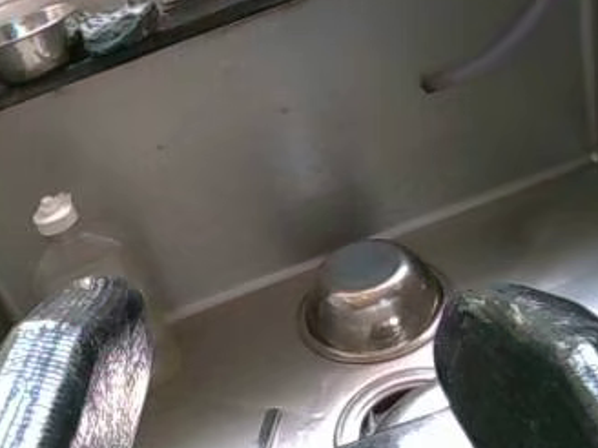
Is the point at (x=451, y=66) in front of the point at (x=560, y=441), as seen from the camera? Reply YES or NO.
NO
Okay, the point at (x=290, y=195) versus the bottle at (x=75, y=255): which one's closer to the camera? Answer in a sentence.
Pretty sure it's the bottle at (x=75, y=255).
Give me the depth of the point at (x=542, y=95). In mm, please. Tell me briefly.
About 626 mm from the camera.
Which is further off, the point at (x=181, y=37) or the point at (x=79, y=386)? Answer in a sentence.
I'd go with the point at (x=181, y=37).
